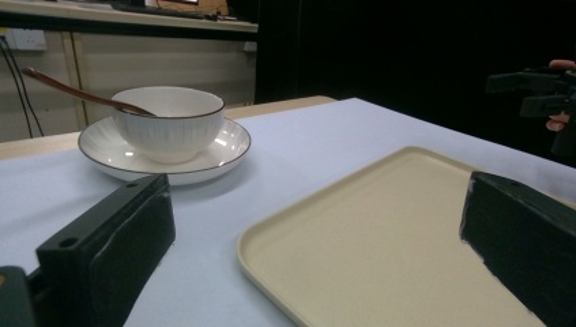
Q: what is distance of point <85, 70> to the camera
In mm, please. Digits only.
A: 1244
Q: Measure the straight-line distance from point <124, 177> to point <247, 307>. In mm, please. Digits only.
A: 164
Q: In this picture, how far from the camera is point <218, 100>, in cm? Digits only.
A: 34.7
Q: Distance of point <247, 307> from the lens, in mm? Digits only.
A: 195
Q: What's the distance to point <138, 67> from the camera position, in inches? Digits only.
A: 55.4
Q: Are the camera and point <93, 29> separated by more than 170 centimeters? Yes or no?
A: no
